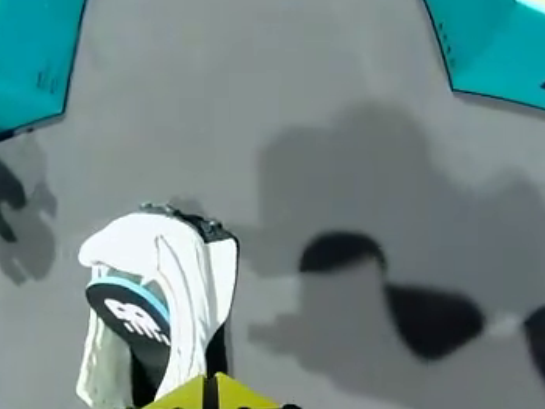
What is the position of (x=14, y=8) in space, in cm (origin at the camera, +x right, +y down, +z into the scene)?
(-24.3, -22.1, 21.8)

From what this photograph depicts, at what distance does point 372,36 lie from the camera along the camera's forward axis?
27.8cm

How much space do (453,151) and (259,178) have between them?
176mm

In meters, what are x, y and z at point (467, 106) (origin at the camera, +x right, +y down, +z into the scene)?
(0.184, -0.096, 0.260)

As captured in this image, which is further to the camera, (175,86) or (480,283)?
(175,86)

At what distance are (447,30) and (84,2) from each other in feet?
1.42

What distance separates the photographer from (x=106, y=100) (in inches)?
12.35

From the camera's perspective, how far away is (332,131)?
0.28 metres

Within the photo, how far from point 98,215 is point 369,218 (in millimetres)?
257

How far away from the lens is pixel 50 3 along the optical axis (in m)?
0.27

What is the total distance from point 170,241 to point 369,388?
0.687 ft

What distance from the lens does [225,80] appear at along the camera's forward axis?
295 millimetres

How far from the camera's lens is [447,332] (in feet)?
0.80

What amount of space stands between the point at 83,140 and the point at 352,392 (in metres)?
0.37

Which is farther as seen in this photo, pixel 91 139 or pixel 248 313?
pixel 91 139

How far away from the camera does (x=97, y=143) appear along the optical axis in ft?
1.02

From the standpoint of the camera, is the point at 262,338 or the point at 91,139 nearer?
the point at 262,338

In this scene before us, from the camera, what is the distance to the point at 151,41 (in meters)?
0.31

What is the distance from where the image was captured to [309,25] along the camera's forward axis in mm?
288

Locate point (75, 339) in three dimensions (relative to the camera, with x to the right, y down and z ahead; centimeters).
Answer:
(-21.3, 14.5, 29.2)

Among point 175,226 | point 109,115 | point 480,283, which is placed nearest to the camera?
point 175,226

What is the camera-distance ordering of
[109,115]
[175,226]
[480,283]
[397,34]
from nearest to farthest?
1. [175,226]
2. [480,283]
3. [397,34]
4. [109,115]

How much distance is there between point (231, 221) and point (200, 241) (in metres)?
0.06
